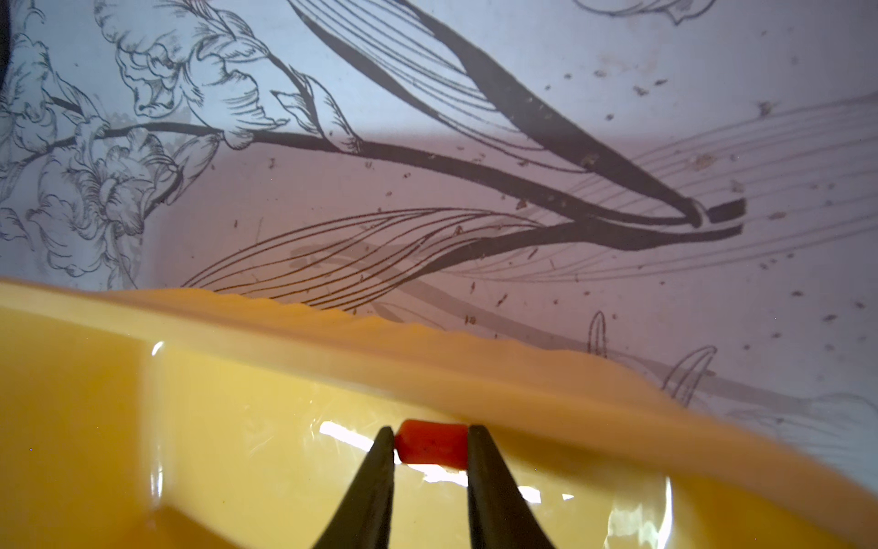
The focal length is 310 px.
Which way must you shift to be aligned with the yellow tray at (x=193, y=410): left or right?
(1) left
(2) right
(1)
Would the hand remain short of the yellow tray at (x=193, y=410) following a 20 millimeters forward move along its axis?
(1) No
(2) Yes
(2)
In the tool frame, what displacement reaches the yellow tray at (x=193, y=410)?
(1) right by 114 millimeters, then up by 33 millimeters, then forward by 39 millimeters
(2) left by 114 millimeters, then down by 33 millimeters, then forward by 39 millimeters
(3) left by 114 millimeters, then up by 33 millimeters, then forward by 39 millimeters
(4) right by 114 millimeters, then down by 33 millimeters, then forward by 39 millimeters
(2)
